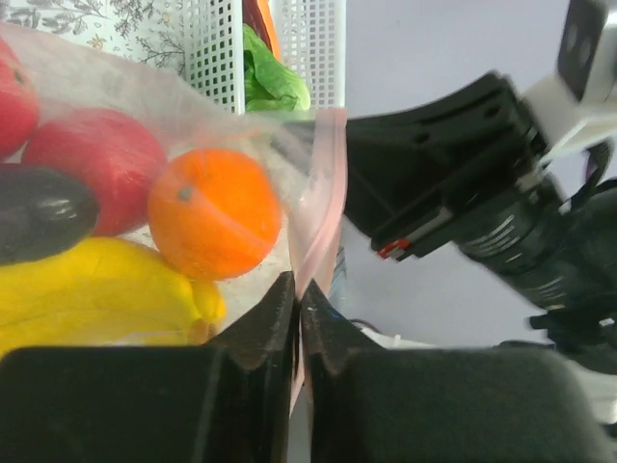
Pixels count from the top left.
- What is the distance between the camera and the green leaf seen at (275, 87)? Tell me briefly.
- 40.6 centimetres from the camera.
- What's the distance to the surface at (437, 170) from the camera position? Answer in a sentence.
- It's about 19.1 centimetres away.
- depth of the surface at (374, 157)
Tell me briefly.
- Looks like 19.9 centimetres.
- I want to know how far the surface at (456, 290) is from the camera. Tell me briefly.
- Maybe 80.5 centimetres.
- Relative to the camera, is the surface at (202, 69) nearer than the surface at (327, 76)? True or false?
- true
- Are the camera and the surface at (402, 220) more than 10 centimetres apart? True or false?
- true
